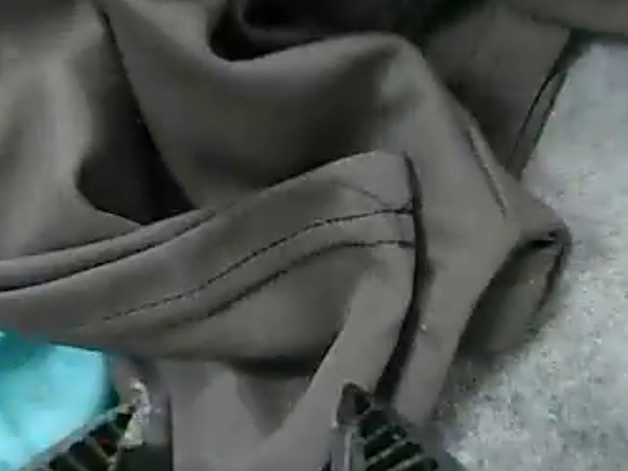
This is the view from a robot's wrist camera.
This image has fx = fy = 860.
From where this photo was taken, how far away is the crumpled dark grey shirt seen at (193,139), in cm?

About 17.3 cm from the camera.

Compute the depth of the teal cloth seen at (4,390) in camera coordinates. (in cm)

Maybe 19.6 cm.

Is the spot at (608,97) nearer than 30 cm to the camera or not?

yes

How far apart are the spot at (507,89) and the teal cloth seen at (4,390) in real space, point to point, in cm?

Straight line: 13.6 cm.

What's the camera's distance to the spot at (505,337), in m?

I'd say 0.188 m.

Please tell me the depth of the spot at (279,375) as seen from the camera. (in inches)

Approximately 7.1 in.

